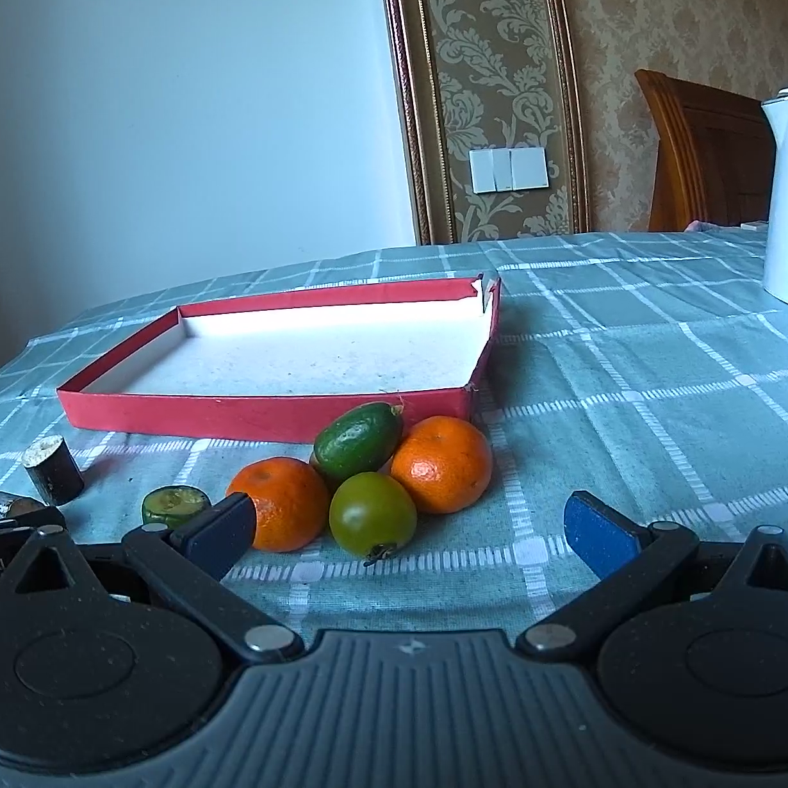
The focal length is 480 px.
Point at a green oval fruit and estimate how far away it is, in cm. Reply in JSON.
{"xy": [357, 439], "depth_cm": 20.2}
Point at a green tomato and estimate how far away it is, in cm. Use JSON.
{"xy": [373, 513], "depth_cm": 18.0}
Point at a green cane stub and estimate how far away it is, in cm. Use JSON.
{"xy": [174, 503], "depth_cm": 19.0}
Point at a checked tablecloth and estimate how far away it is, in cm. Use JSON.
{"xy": [673, 404], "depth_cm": 26.0}
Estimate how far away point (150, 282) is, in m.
0.881
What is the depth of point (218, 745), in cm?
3.6
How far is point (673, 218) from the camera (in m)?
1.011
